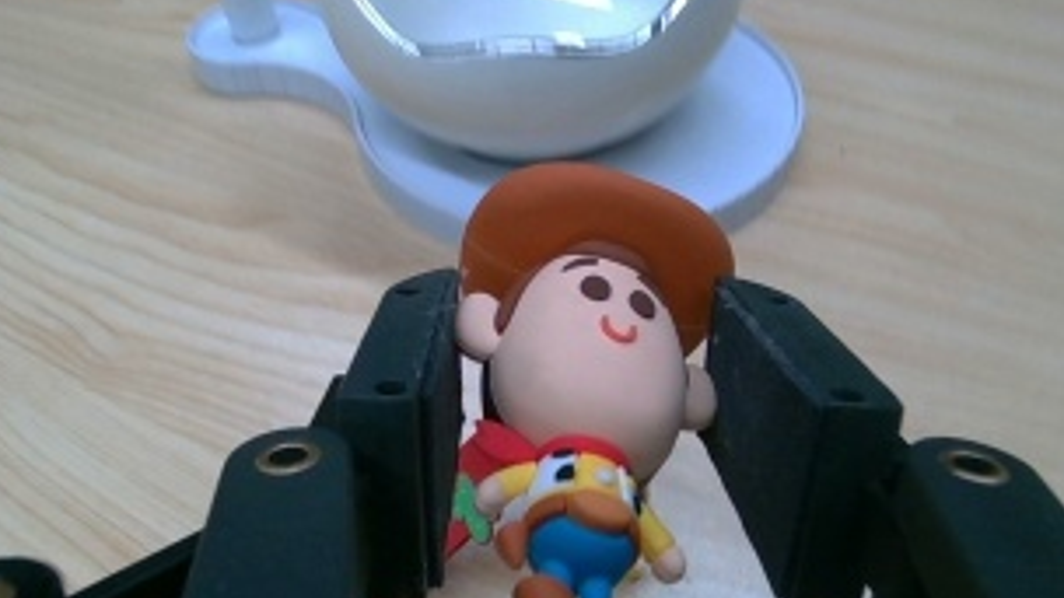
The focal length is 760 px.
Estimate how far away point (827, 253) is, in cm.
24.8
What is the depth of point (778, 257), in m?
0.247
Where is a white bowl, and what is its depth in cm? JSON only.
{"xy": [533, 8], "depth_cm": 28.6}
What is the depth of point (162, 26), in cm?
36.1
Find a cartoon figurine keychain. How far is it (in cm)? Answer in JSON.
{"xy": [582, 421], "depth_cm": 8.5}
